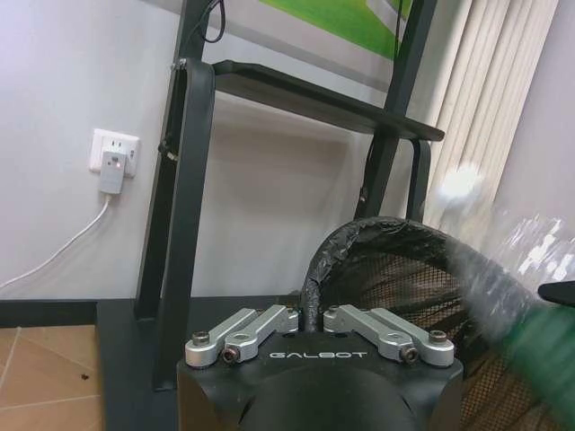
From where the picture was taken, the point at column 318, row 206 is about 98.8 cm away.
Looking at the point at column 495, row 180 and the point at column 229, row 127, the camera sits closer to the point at column 229, row 127.
Of the point at column 92, row 295 and the point at column 203, row 86, the one farther from the camera is the point at column 92, row 295.
From the lens, the point at column 17, row 115 is about 63.0 cm away.
